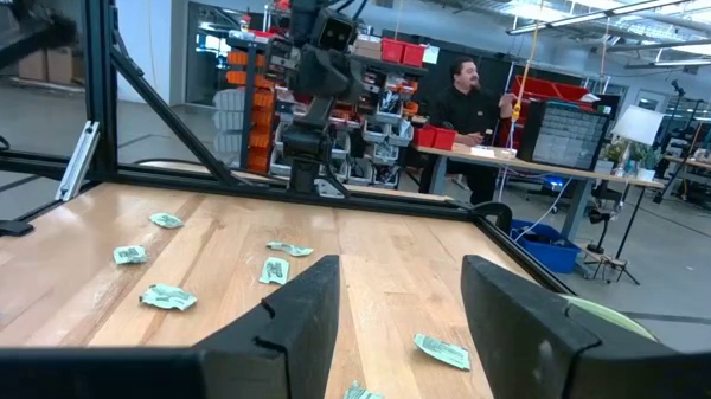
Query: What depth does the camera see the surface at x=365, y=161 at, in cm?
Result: about 239.3 cm
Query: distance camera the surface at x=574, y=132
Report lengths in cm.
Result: about 238.1 cm
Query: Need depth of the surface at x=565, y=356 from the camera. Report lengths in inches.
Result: about 2.3 in
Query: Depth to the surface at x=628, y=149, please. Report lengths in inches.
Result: about 98.0 in
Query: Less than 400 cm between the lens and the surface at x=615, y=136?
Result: yes
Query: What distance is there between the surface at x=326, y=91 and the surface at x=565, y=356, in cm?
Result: about 48.2 cm
